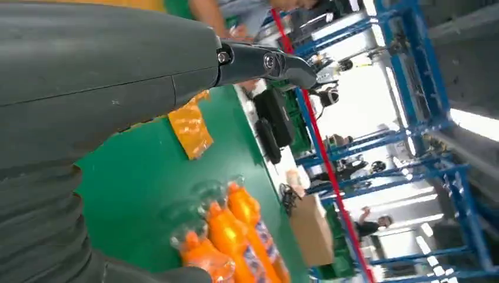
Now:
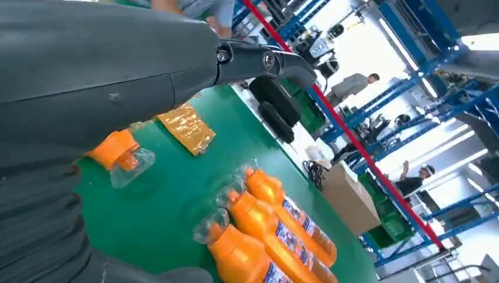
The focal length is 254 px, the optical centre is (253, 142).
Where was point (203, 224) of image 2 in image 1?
[183, 231]
